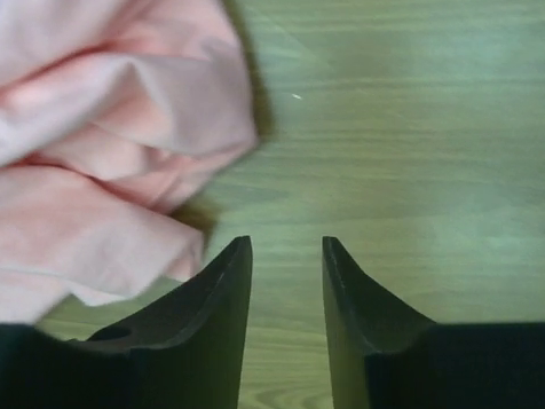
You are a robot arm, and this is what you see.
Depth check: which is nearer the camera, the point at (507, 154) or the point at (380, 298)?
point at (380, 298)
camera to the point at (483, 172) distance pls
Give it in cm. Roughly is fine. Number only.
22
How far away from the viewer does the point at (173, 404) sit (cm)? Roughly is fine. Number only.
6
